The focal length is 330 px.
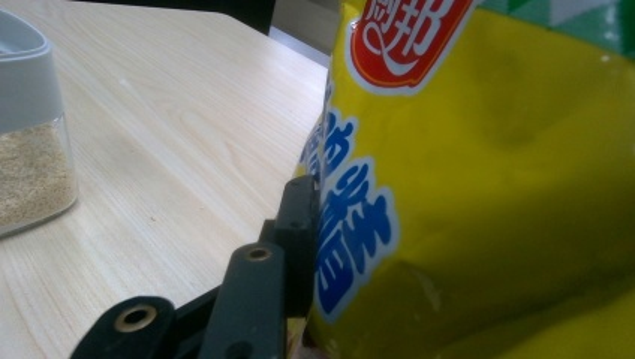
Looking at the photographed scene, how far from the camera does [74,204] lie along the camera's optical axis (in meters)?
0.22

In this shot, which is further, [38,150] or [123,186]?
[123,186]

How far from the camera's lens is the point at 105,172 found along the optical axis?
0.816 feet

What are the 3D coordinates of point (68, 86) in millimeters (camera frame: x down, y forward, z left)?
(-95, 328, 252)

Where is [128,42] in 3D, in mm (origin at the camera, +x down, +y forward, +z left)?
(-192, 453, 265)

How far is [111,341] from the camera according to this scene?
5.4cm

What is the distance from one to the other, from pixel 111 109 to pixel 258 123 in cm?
14.7

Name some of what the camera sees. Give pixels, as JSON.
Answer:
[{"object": "pouch", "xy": [487, 186]}]

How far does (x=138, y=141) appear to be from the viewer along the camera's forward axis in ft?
0.95

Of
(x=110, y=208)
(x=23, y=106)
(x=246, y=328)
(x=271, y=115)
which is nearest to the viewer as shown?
(x=246, y=328)

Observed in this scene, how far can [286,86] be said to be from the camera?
1.604ft

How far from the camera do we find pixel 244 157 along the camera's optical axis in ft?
1.04

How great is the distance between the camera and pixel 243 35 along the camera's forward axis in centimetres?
63.2

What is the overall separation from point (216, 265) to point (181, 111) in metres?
0.20

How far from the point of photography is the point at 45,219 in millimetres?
203

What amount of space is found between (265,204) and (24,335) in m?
0.16

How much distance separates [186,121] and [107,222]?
15.1cm

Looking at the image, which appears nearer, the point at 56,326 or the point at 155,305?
the point at 155,305
